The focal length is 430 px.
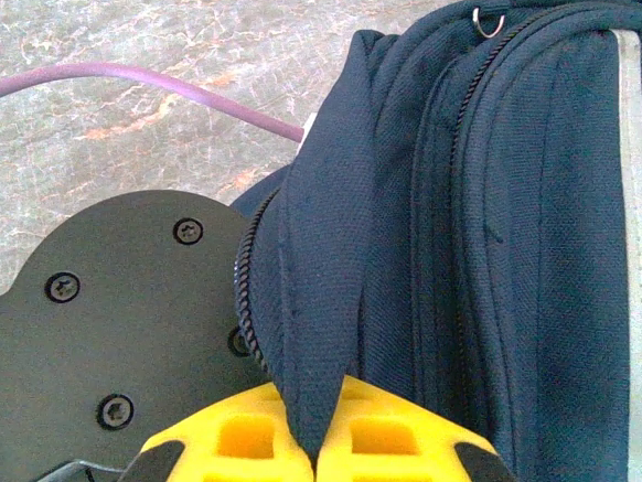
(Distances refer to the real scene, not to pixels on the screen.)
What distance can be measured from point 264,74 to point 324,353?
1.199 ft

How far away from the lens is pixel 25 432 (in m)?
0.077

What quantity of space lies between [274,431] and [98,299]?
0.047 metres

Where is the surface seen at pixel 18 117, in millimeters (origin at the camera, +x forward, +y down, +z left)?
(441, -129, 317)

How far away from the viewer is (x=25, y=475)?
0.247ft

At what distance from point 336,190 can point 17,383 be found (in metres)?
0.069

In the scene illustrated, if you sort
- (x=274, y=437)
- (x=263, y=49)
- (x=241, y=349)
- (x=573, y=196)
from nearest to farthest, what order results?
(x=274, y=437) → (x=241, y=349) → (x=573, y=196) → (x=263, y=49)

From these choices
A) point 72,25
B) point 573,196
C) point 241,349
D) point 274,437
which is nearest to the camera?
point 274,437

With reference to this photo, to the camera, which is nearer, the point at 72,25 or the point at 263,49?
the point at 263,49

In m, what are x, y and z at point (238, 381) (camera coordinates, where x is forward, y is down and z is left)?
(0.091, 0.030, 0.017)

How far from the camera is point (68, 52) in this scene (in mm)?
438

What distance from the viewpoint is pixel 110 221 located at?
0.312 ft

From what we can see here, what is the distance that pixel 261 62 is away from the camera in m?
0.392

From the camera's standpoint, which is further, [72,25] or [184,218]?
[72,25]

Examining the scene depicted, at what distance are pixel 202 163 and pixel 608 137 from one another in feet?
1.088

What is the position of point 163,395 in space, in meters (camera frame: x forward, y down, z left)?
(0.086, 0.031, 0.032)

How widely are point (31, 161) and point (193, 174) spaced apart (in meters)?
0.183

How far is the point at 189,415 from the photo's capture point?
8.7 cm

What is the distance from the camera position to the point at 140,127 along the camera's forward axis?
0.410 m

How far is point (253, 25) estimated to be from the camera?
39.9 centimetres

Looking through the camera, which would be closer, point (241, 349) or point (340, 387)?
point (340, 387)

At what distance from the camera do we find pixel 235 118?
391 mm

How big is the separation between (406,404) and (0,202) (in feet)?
1.636
